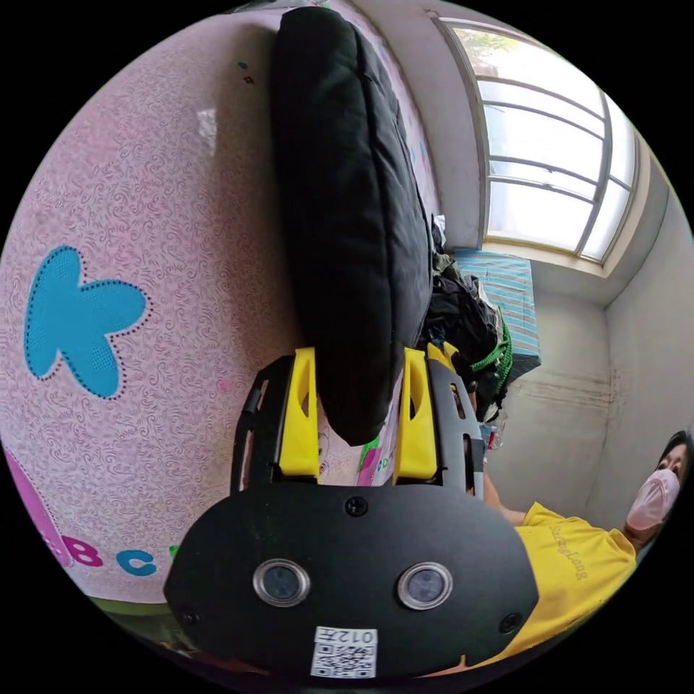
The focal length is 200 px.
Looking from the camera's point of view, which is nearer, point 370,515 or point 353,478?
point 370,515

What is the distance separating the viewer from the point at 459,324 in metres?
0.952

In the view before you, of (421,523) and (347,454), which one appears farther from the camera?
(347,454)

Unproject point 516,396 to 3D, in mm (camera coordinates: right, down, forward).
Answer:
(2365, 615, 2262)

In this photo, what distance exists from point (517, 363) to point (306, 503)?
245.7 cm

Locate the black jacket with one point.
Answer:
(347, 210)

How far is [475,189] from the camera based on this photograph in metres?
1.486

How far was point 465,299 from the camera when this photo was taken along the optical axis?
3.141 ft

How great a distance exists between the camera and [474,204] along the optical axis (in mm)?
1682

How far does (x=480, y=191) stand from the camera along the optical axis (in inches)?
58.91

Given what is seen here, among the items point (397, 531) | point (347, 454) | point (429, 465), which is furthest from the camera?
point (347, 454)

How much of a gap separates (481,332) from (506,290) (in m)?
1.619

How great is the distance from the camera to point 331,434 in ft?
1.266

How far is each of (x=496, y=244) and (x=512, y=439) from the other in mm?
2715

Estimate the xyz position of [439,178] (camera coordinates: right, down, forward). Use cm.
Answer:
(93.0, -181.6, 152.4)

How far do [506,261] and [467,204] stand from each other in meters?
0.896

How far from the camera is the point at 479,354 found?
95.2cm

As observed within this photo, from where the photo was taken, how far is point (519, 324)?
5.684ft
